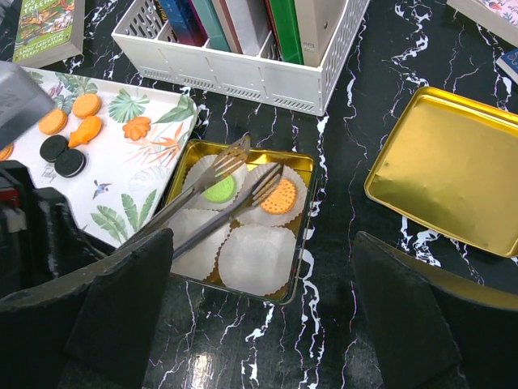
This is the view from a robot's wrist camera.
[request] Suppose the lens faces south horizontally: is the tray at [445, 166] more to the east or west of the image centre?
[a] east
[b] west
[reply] [b] west
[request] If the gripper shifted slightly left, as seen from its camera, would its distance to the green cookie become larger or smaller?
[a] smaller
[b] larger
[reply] [a] smaller
